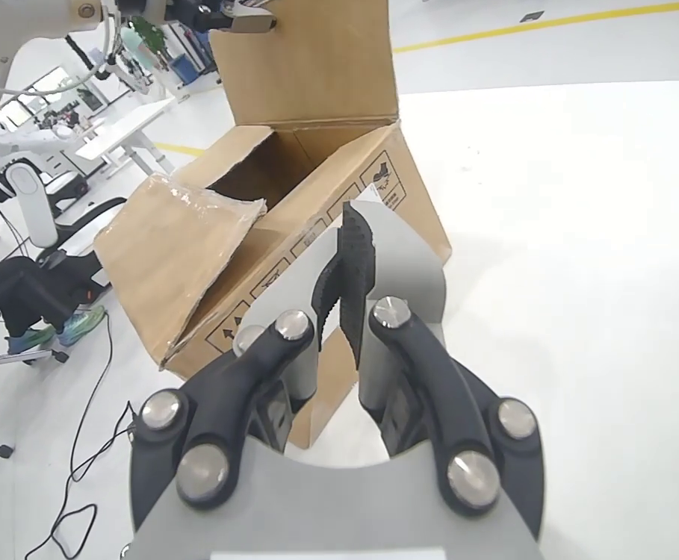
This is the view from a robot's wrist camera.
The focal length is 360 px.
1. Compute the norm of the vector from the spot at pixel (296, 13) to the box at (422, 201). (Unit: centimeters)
roughly 20.1 centimeters
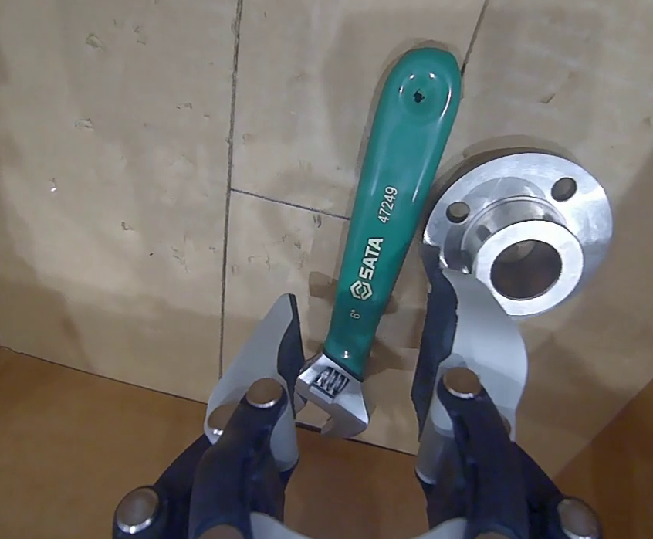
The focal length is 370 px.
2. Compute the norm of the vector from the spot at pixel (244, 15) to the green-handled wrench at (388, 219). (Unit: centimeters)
roughly 6.6 centimeters
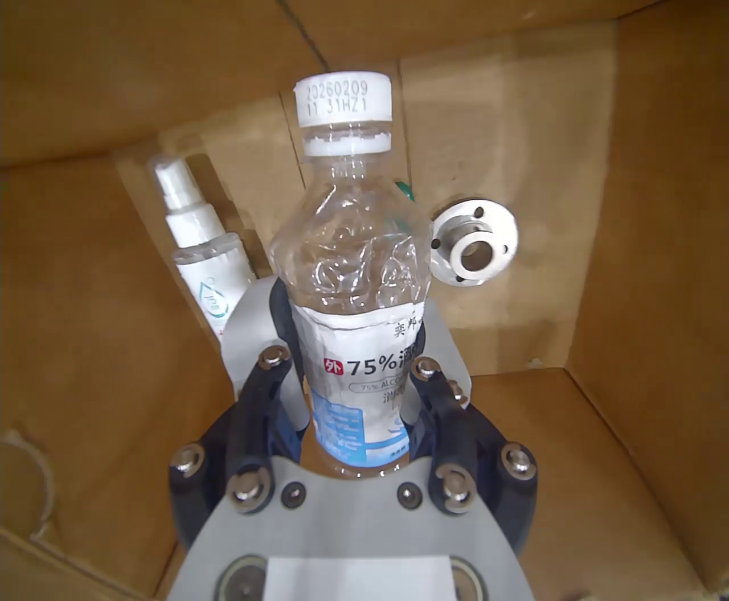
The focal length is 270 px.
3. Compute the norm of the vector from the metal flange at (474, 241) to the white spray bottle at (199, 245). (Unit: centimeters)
roughly 15.5 centimeters
